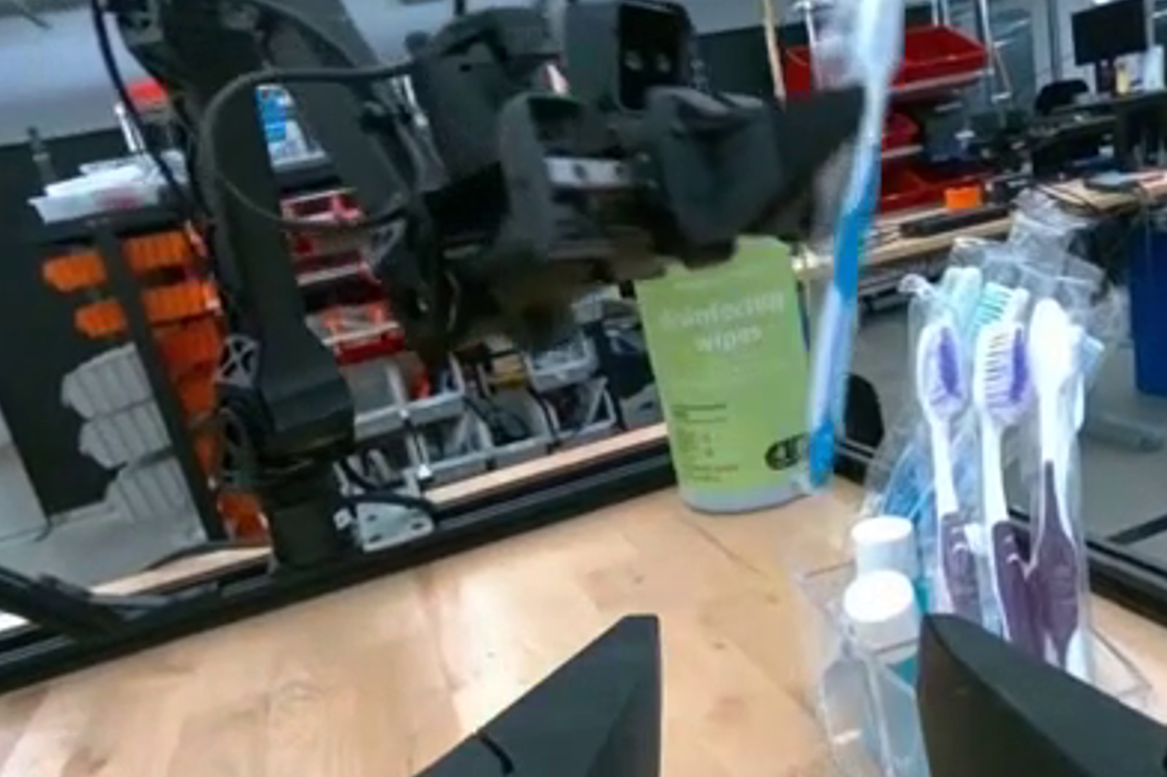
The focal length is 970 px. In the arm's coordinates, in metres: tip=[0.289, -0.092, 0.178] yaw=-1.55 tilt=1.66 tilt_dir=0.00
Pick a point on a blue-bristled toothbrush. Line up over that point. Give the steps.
Blue-bristled toothbrush: pixel (945, 343)
Going straight down, the gripper lands: below the image
Gap right in the image ≈ 0.068 m
Gap up in the image ≈ 0.203 m
Image right, in the arm's axes = (cos(yaw), sin(yaw)) = (cos(-1.55), sin(-1.55)) = (0.021, -1.000)
Image up, in the arm's axes = (-sin(yaw), cos(yaw)) = (1.000, 0.021)
Move = gap right · image right + gap up · image up = 0.068 · (0.021, -1.000) + 0.203 · (1.000, 0.021) = (0.204, -0.064) m
New position = tip + move = (0.289, -0.092) + (0.204, -0.064) = (0.493, -0.156) m
Length of the move = √(0.204² + (-0.064)²) = 0.214 m
Already lined up (within 0.02 m)? 0.214 ≥ 0.02, so no
